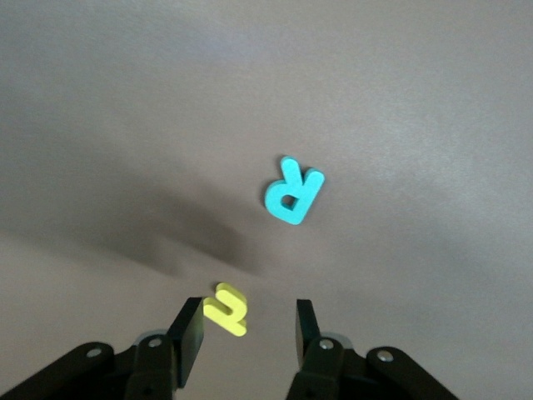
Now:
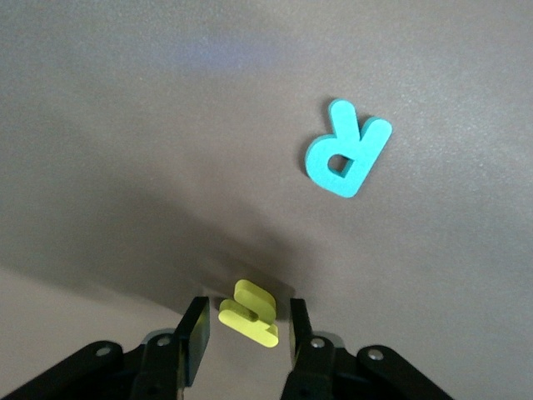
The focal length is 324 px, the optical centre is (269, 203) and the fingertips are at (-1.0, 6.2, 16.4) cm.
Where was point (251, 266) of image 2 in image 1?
[228, 270]
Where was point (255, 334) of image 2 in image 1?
[229, 325]
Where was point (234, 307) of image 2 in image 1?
[214, 303]
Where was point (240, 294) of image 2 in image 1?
[220, 294]
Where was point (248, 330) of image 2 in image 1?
[224, 321]
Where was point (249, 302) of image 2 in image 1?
[227, 300]
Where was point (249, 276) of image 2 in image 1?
[227, 279]
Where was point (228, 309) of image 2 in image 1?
[209, 304]
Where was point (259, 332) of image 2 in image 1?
[232, 324]
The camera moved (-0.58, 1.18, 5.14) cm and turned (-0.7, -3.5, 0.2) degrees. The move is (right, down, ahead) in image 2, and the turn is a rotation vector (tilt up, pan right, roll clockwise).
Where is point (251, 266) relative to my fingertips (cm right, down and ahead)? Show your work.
Match in image 1: (228, 270)
Lens distortion: small
Without the rotation = (228, 270) rotated by (0.7, 3.5, -0.2) degrees = (248, 266)
Parallax in x = 248 − 251 = -3 px, too small to triangulate
Estimated depth ≈ 15.3 cm
Right of the camera = (x − centre x) × depth / focal length = (251 − 269) × 15.3 / 324 = -0.9 cm
Down from the camera = (y − centre y) × depth / focal length = (266 − 203) × 15.3 / 324 = 3.0 cm
From the fingertips = (right, down, depth) − fingertips = (-0.9, 3.0, 15.3) − (-1.0, 6.2, 16.4) = (0.1, -3.2, -1.1) cm
Between the fingers? no
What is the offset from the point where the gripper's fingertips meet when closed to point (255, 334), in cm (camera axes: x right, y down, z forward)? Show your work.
Match in image 1: (229, 325)
Lens distortion: small
Without the rotation = (229, 325) rotated by (0.7, 3.5, -0.2) degrees = (250, 320)
Parallax in y = 320 − 334 = -14 px
Pixels from centre = 320 − 203 = 117 px
Depth = (focal length × move down − pixels from centre × move ahead) / parallax = (324 × 1.18 − 117 × 5.14) / (-14) = (382.32 − 601.38) / (-14) = -219.06 / (-14) = 15.6 cm
Right of the camera = (x − centre x) × depth / focal length = (255 − 269) × 15.6 / 324 = -0.7 cm
Down from the camera = (y − centre y) × depth / focal length = (334 − 203) × 15.6 / 324 = 6.3 cm
From the fingertips = (right, down, depth) − fingertips = (-0.7, 6.3, 15.6) − (-1.0, 6.2, 16.4) = (0.3, 0.1, -0.8) cm
Between the fingers? yes
